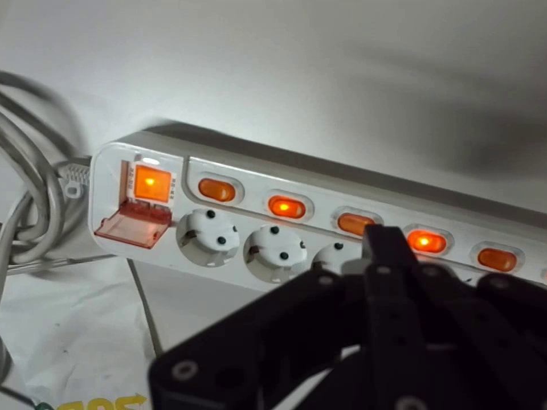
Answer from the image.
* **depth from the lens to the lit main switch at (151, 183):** 25.0cm
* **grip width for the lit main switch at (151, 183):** 2.2cm
